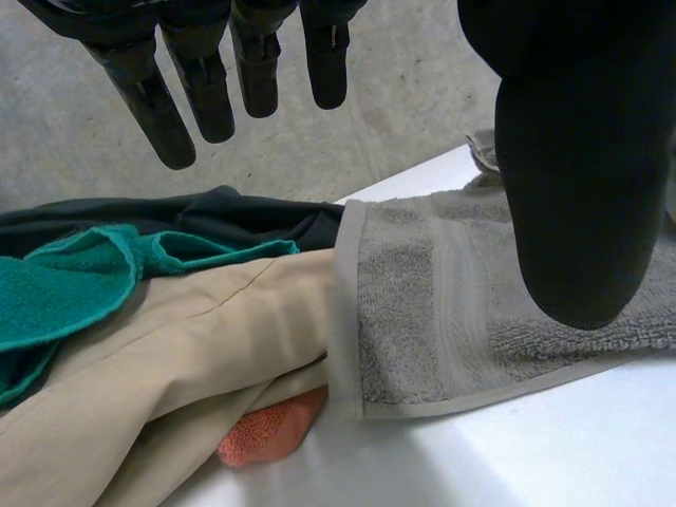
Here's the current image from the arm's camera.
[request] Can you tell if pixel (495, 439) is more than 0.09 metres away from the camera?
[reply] yes
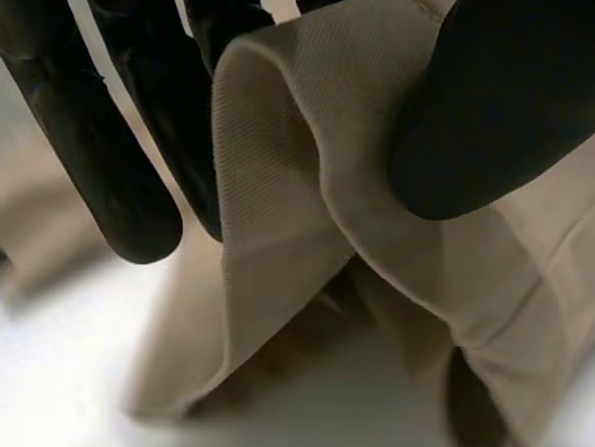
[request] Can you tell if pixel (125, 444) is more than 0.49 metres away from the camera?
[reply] no
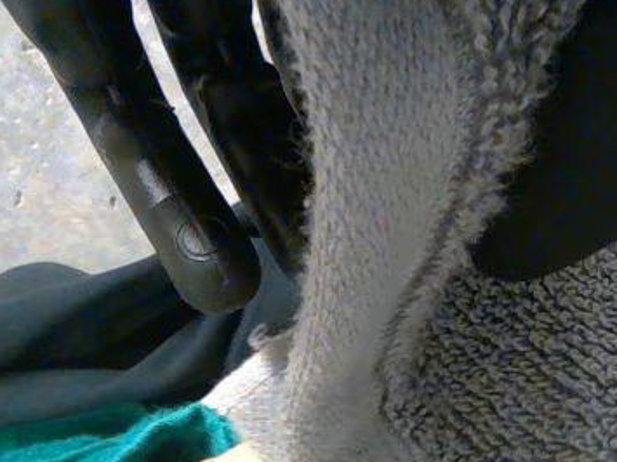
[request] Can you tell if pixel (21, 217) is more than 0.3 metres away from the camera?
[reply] yes
